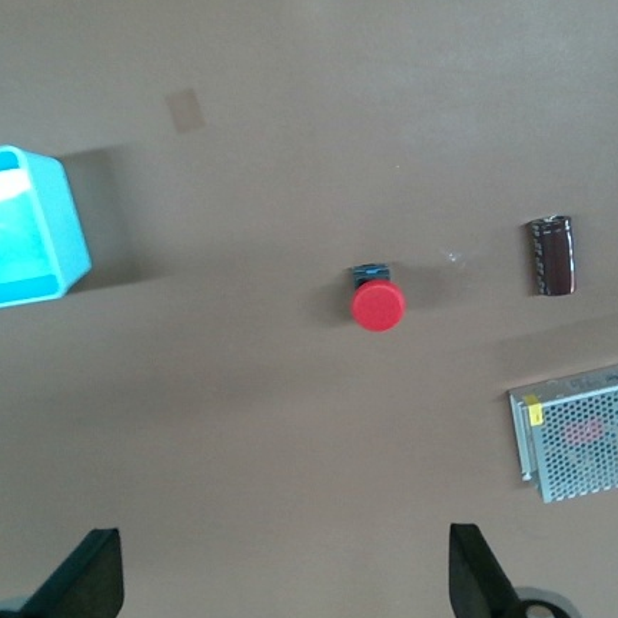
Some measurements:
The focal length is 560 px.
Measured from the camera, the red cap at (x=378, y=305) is 40.4 cm away.
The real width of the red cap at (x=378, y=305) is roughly 3.8 cm.
